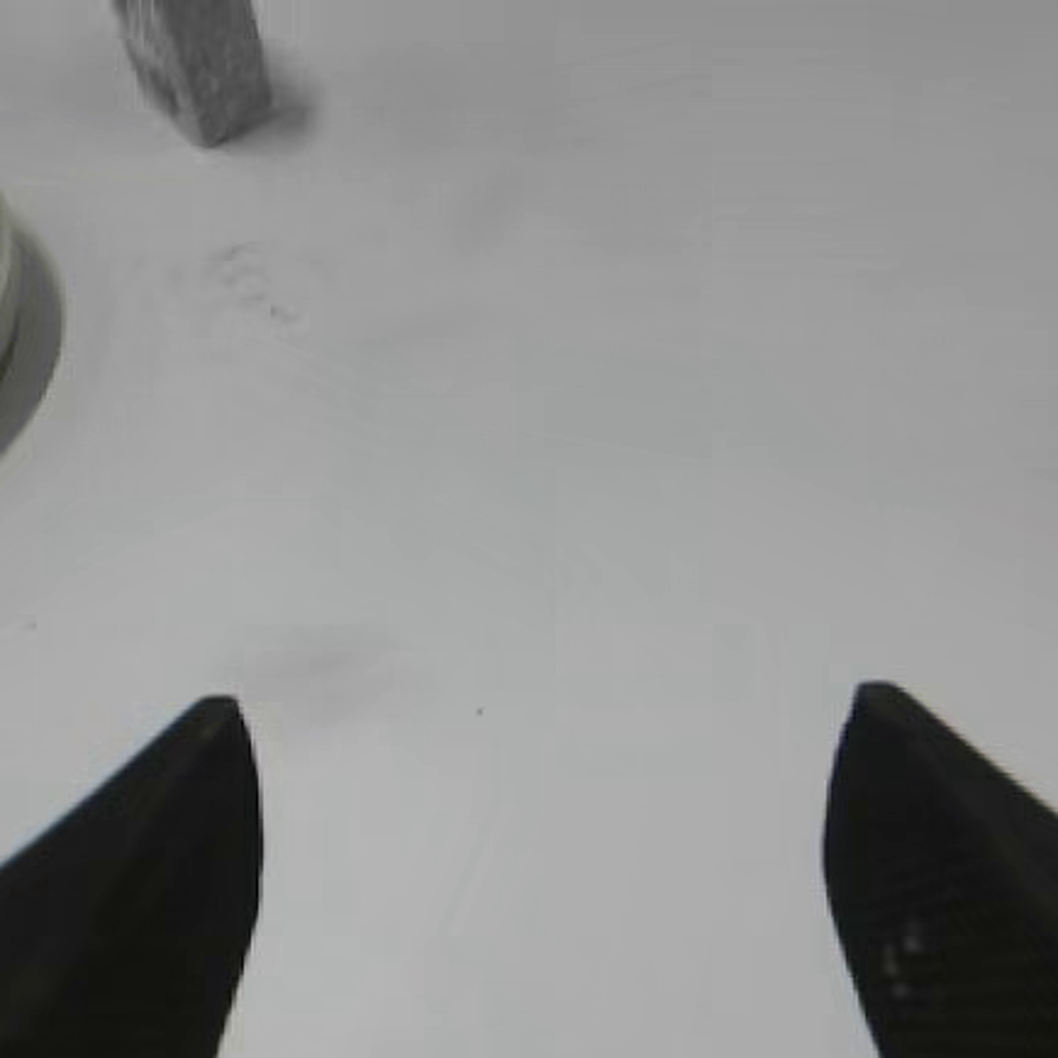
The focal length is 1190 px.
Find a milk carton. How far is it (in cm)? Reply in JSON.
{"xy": [193, 64], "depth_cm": 45.9}
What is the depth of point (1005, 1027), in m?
0.083
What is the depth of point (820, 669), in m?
0.329
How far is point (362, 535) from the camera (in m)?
0.374
